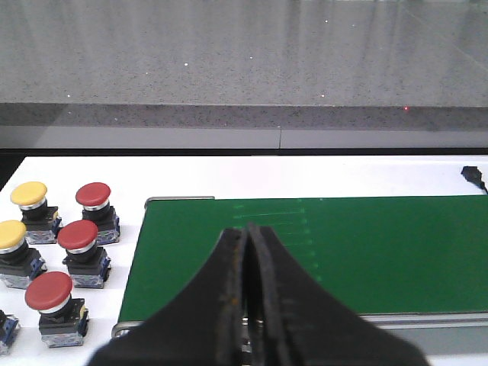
Q: Looking at the wrist feed, should the fingers be moved up or down to point at the red button at column 51, row 287?
A: Down.
Q: Operator question: is the yellow button at column 29, row 194 to the gripper's left in this view?
A: Yes.
Q: Is the red button at column 51, row 287 sitting left or right of the fingertips?
A: Left.
Q: What distance along the pointing axis separates the jaws from the red button at column 51, row 287, in meters?
A: 0.180 m.
